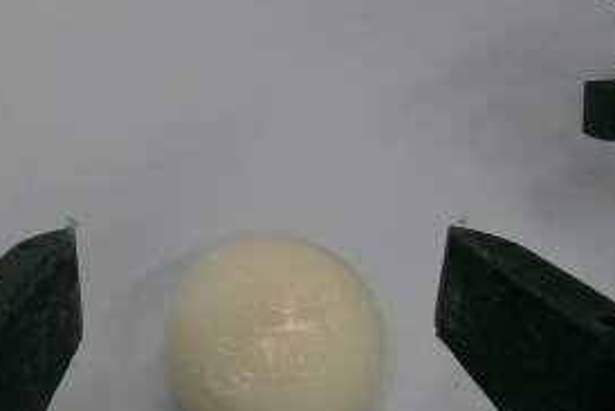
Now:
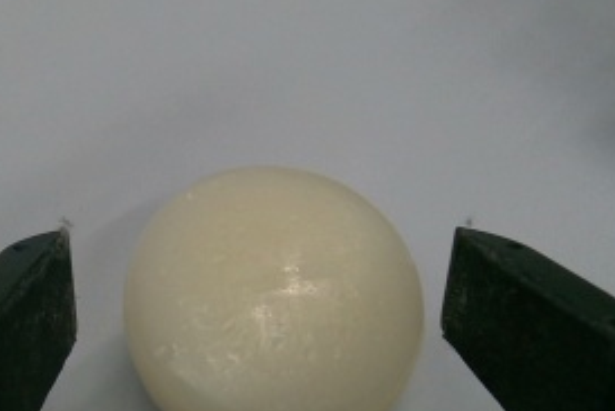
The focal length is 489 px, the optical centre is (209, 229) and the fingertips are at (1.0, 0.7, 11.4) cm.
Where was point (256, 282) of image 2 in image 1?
[264, 321]
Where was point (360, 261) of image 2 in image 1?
[339, 305]
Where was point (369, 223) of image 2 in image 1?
[347, 277]
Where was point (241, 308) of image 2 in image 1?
[253, 340]
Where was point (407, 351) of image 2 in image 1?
[374, 373]
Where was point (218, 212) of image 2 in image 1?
[235, 269]
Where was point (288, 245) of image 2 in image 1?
[287, 294]
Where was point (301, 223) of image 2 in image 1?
[296, 278]
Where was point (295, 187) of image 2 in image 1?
[291, 250]
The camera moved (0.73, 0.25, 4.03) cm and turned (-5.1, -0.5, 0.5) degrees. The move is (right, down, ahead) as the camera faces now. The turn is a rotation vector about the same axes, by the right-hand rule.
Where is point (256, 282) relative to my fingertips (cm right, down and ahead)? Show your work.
Match in image 1: (264, 321)
Lens distortion: small
Without the rotation = (264, 321) rotated by (5.1, 0.5, -0.5) degrees = (268, 276)
Parallax in x = 268 - 256 = 12 px
Pixels from centre = 268 - 209 = 59 px
Depth = (focal length * move right - pixels from centre * move ahead) / parallax = (489 * 0.73 - 59 * 4.03) / 12 = (356.97 - 237.77) / 12 = 119.2 / 12 = 9.9 cm
Right of the camera = (x - centre x) * depth / focal length = (256 - 209) * 9.9 / 489 = 1.0 cm
Down from the camera = (y - centre y) * depth / focal length = (282 - 229) * 9.9 / 489 = 1.1 cm
Offset = (right, down, depth) - fingertips = (1.0, 1.1, 9.9) - (1.0, 0.7, 11.4) = (0.0, 0.4, -1.5) cm
Would closing now pinch that exact spot? yes
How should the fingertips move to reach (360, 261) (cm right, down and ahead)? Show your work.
Match in image 1: (339, 305)
Lens distortion: small
Without the rotation = (339, 305) rotated by (5.1, 0.5, -0.5) degrees = (343, 260)
Parallax in x = 343 - 360 = -17 px
Pixels from centre = 343 - 209 = 134 px
Depth = (focal length * move right - pixels from centre * move ahead) / parallax = (489 * 0.73 - 134 * 4.03) / (-17) = (356.97 - 540.02) / (-17) = -183.05 / (-17) = 10.8 cm
Right of the camera = (x - centre x) * depth / focal length = (360 - 209) * 10.8 / 489 = 3.3 cm
Down from the camera = (y - centre y) * depth / focal length = (261 - 229) * 10.8 / 489 = 0.7 cm
Offset = (right, down, depth) - fingertips = (3.3, 0.7, 10.8) - (1.0, 0.7, 11.4) = (2.3, 0.0, -0.6) cm
Would closing now pinch that exact spot? maybe
